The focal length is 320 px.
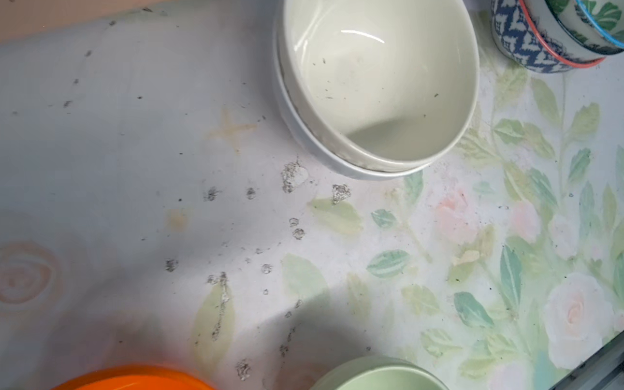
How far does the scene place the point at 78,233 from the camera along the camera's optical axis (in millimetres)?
201

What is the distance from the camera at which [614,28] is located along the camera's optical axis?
9.32 inches

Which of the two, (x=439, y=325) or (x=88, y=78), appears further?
(x=439, y=325)

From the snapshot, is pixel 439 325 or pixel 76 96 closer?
pixel 76 96

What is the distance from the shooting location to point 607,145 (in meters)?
0.31

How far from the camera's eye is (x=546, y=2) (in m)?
0.21

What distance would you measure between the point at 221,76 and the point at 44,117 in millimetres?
95

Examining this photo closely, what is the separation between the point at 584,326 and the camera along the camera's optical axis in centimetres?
27.7

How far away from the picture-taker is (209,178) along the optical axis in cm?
21.9

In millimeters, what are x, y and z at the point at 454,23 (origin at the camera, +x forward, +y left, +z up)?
(188, -84, 92)

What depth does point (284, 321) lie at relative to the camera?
0.22 m

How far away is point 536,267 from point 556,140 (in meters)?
0.12

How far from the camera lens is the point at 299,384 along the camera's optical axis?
0.701ft

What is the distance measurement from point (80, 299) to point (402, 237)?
0.20 meters

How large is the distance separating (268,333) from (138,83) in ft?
0.54

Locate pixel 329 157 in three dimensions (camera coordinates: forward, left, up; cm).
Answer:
(17.4, -1.1, 1.7)

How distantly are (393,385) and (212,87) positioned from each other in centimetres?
21.1

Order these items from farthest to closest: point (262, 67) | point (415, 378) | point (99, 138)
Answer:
1. point (262, 67)
2. point (99, 138)
3. point (415, 378)

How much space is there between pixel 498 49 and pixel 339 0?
183 millimetres

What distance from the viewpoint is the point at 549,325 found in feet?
0.88

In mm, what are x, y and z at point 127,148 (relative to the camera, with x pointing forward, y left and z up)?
(211, 106, 24)

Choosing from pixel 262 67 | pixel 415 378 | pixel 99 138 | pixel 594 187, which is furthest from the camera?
pixel 594 187

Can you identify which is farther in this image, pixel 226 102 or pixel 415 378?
pixel 226 102
